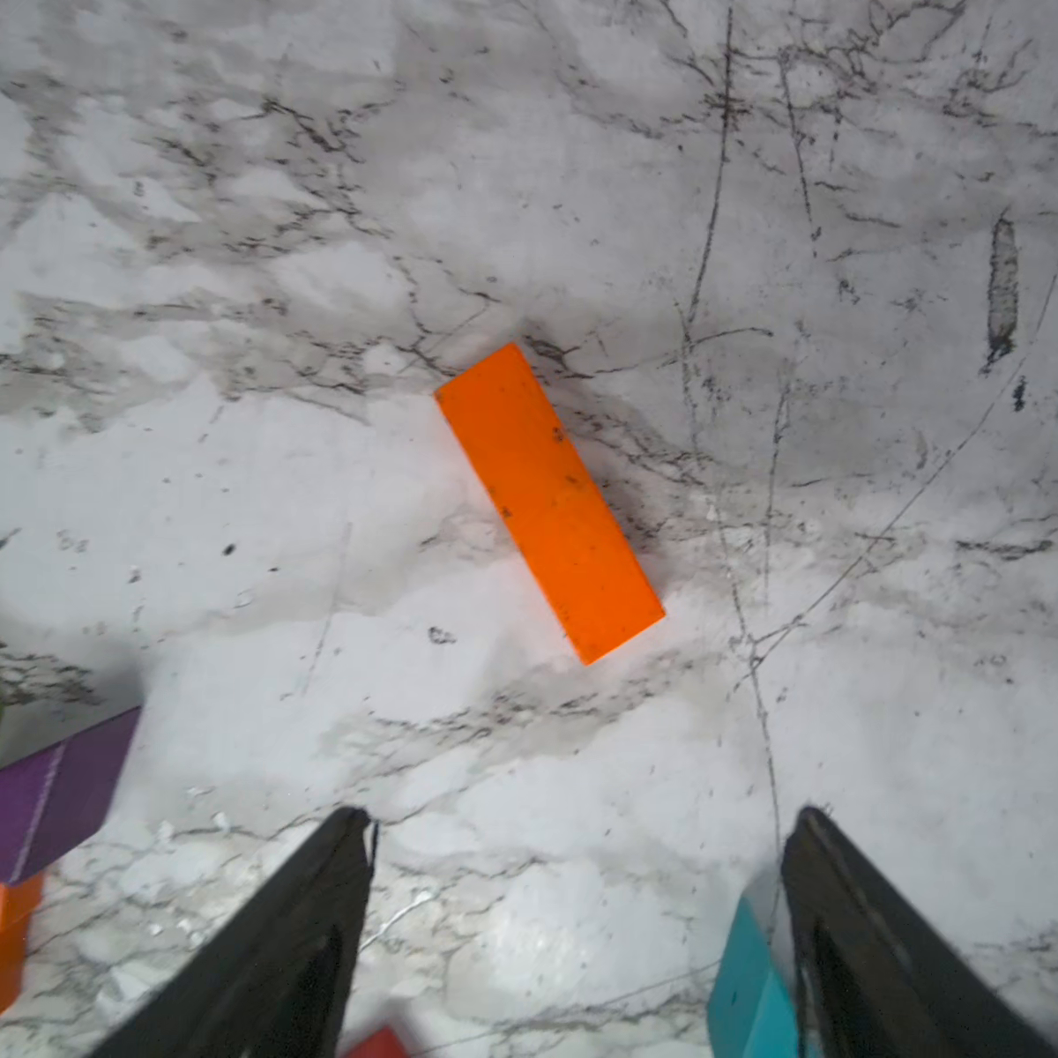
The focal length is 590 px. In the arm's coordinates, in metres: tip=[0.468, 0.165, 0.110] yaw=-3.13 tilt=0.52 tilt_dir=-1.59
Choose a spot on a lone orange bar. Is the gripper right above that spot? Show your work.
Lone orange bar: pixel (549, 501)
Spot straight below the gripper: (580, 703)
Gap right in the image ≈ -0.009 m
Gap up in the image ≈ 0.058 m
Image right, in the arm's axes = (cos(yaw), sin(yaw)) = (cos(-3.13), sin(-3.13)) = (-1.000, -0.012)
Image up, in the arm's axes = (-sin(yaw), cos(yaw)) = (0.012, -1.000)
Move = gap right · image right + gap up · image up = -0.009 · (-1.000, -0.012) + 0.058 · (0.012, -1.000) = (0.010, -0.058) m
Goal = tip + move = (0.468, 0.165) + (0.010, -0.058) = (0.478, 0.107) m
Length of the move = √(0.010² + (-0.058)²) = 0.059 m
Lined up (within 0.02 m)? 0.059 ≥ 0.02, so no
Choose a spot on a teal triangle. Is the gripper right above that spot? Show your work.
Teal triangle: pixel (748, 990)
Spot straight below the gripper: (580, 703)
Gap right in the image ≈ 0.048 m
Gap up in the image ≈ -0.071 m
Image right, in the arm's axes = (cos(yaw), sin(yaw)) = (cos(-3.13), sin(-3.13)) = (-1.000, -0.012)
Image up, in the arm's axes = (-sin(yaw), cos(yaw)) = (0.012, -1.000)
Move = gap right · image right + gap up · image up = 0.048 · (-1.000, -0.012) + (-0.071) · (0.012, -1.000) = (-0.049, 0.070) m
Goal = tip + move = (0.468, 0.165) + (-0.049, 0.070) = (0.419, 0.235) m
Length of the move = √((-0.049)² + 0.070²) = 0.085 m
Lined up (within 0.02 m)? 0.085 ≥ 0.02, so no
